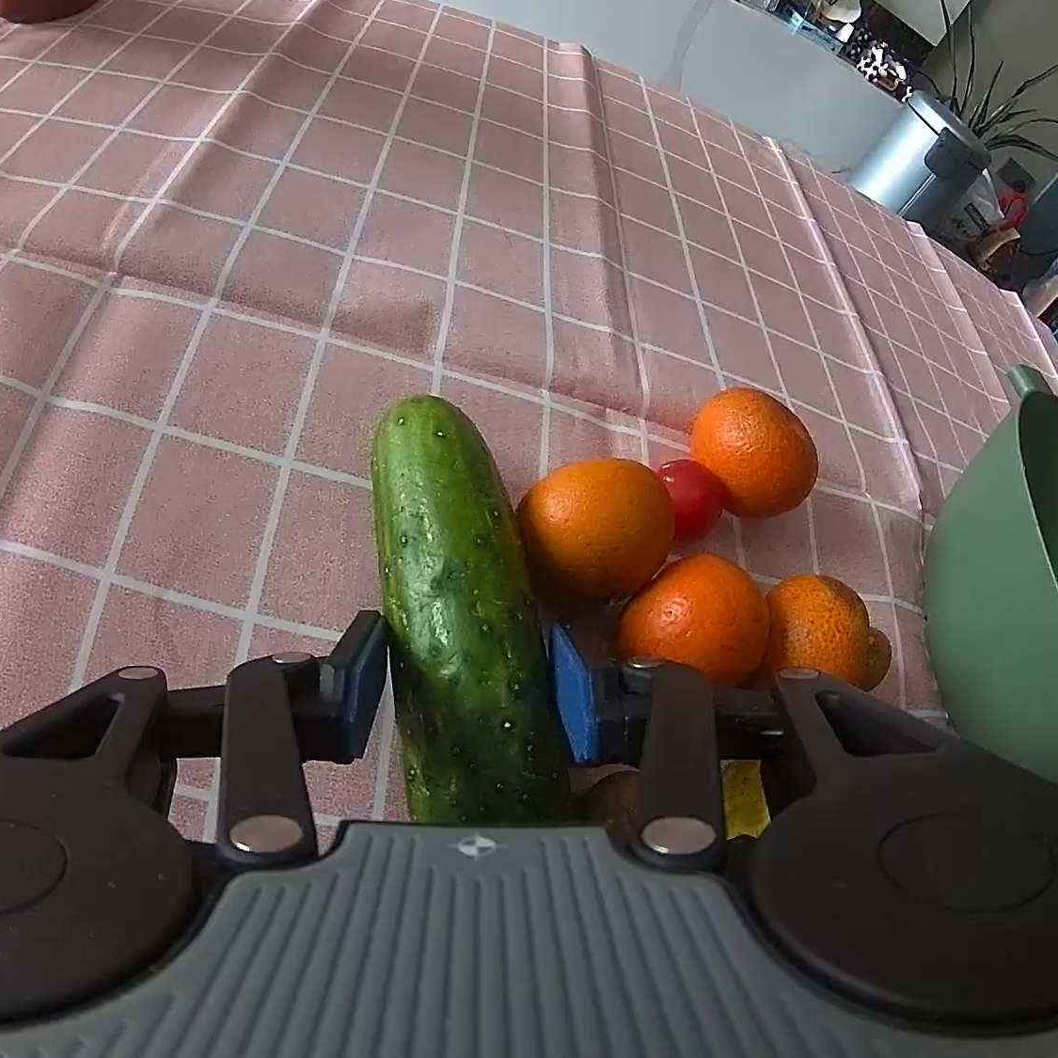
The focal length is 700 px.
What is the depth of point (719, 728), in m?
0.092
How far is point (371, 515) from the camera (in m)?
0.193
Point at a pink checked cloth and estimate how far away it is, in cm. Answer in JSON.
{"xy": [76, 308], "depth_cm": 19.4}
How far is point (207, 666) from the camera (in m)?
0.157
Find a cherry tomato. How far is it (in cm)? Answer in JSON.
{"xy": [693, 486], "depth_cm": 21.2}
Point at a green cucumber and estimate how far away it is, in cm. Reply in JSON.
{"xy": [479, 733], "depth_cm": 12.7}
